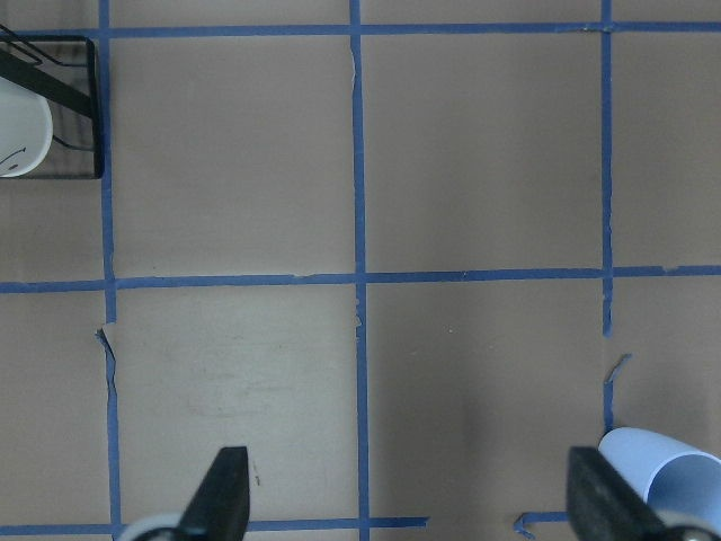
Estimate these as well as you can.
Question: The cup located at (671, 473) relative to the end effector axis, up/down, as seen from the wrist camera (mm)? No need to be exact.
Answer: down by 161 mm

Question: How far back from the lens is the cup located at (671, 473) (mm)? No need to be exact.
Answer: 476 mm

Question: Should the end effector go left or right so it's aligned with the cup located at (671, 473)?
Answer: right

